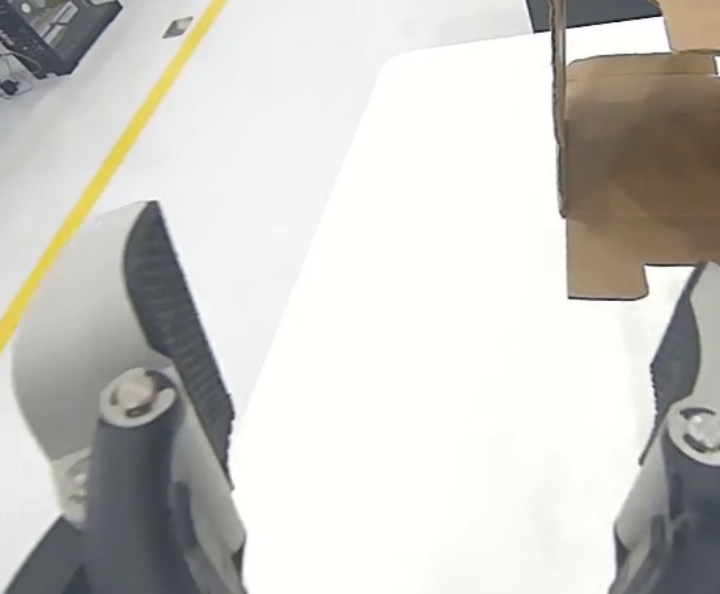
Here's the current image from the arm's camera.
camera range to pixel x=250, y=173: 1.845 metres
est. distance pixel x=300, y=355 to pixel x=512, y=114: 0.322 metres
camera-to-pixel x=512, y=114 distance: 0.624 metres
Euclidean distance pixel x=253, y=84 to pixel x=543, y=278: 1.796 metres
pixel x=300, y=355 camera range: 0.583 metres
